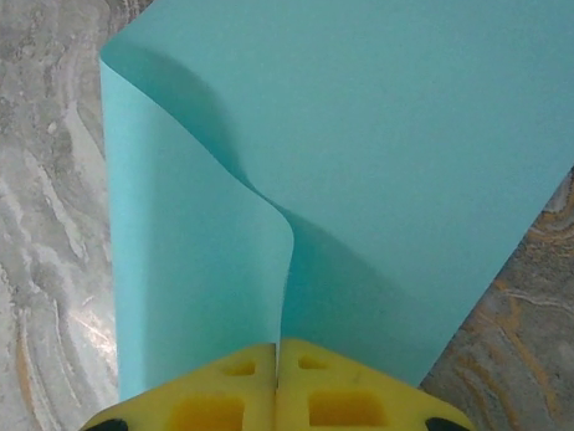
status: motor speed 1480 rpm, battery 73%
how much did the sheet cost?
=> can't tell from a photo
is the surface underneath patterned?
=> yes, it has a swirly marbled pattern.
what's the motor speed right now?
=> 1480 rpm
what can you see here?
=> a teal sheet being folded over, a yellow gripper and a grey and brown marbled surface.
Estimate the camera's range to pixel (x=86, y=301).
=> 11.1 centimeters or so.
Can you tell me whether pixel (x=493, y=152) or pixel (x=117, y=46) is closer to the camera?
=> Pixel (x=493, y=152) is closest.
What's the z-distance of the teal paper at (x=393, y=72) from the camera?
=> About 9.8 centimeters from the camera.
